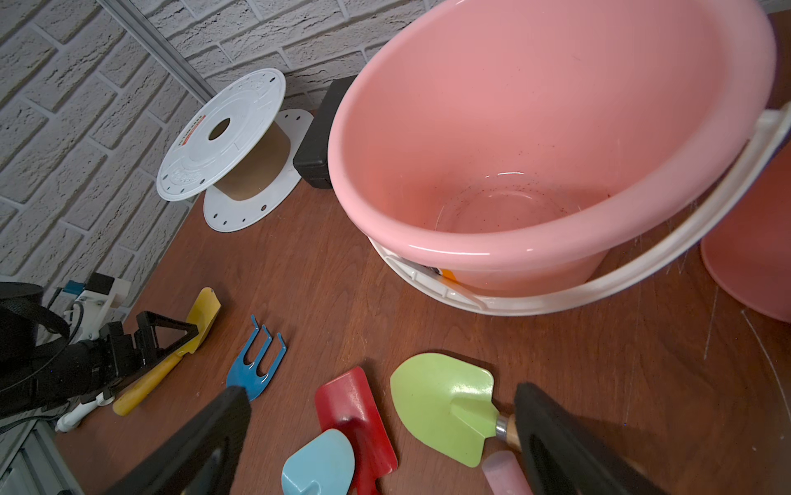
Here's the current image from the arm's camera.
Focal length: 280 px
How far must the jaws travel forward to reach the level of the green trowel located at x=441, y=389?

11.5 cm

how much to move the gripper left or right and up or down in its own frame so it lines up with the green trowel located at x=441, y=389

Right 5.2 cm and down 14.3 cm

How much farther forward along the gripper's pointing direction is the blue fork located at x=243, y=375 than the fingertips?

19.7 cm

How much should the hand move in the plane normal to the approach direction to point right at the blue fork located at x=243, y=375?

Left 19.2 cm and down 22.7 cm

